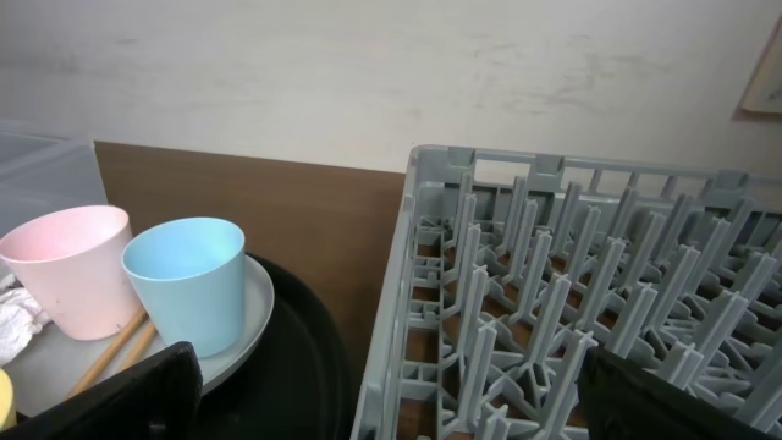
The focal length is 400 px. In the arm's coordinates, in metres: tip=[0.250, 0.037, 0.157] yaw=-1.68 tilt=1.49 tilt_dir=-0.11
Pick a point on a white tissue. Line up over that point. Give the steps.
White tissue: at (26, 318)
Where the gripper would land: below the picture
Offset right in the picture ≈ -0.255 m
Offset up in the picture ≈ 0.143 m
Picture right, in the arm's axes = (cos(yaw), sin(yaw)) = (cos(-1.68), sin(-1.68)) = (-0.109, -0.994)
Picture up, in the arm's axes = (-sin(yaw), cos(yaw)) = (0.994, -0.109)
Move = offset right × picture right + offset up × picture up = -0.255 × (-0.109, -0.994) + 0.143 × (0.994, -0.109) = (0.170, 0.238) m
Goal = tip + move = (0.250, 0.037) + (0.170, 0.238) = (0.420, 0.275) m
Length of the move = √(0.170² + 0.238²) = 0.292 m
Lined up before the move (within 0.02 m)? 0.292 ≥ 0.02, so no
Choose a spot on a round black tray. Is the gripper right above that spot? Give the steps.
Round black tray: at (284, 399)
Where the gripper would land: below the picture
Offset right in the picture ≈ -0.065 m
Offset up in the picture ≈ 0.109 m
Picture right, in the arm's axes = (cos(yaw), sin(yaw)) = (cos(-1.68), sin(-1.68)) = (-0.109, -0.994)
Picture up, in the arm's axes = (-sin(yaw), cos(yaw)) = (0.994, -0.109)
Move = offset right × picture right + offset up × picture up = -0.065 × (-0.109, -0.994) + 0.109 × (0.994, -0.109) = (0.115, 0.053) m
Goal = tip + move = (0.250, 0.037) + (0.115, 0.053) = (0.365, 0.090) m
Length of the move = √(0.115² + 0.053²) = 0.127 m
Lined up (within 0.02 m)? 0.127 ≥ 0.02, so no
